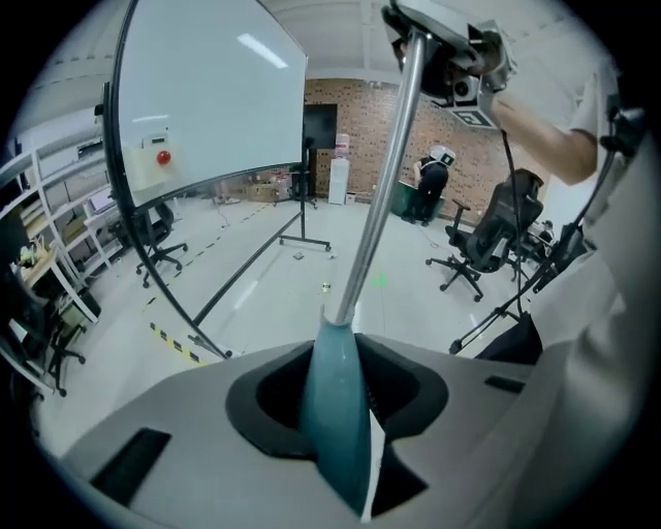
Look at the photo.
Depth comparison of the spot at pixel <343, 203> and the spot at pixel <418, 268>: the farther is the spot at pixel <343, 203>.
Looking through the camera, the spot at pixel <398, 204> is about 2.60 m away.
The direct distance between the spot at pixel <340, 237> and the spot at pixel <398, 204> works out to 1.52 m.
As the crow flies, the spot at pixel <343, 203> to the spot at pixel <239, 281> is 2.40 m.
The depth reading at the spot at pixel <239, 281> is 1.15 m.
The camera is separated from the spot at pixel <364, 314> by 1.01 m.
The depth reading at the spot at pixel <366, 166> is 2.76 m.
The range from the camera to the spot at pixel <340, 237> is 1.86 m.
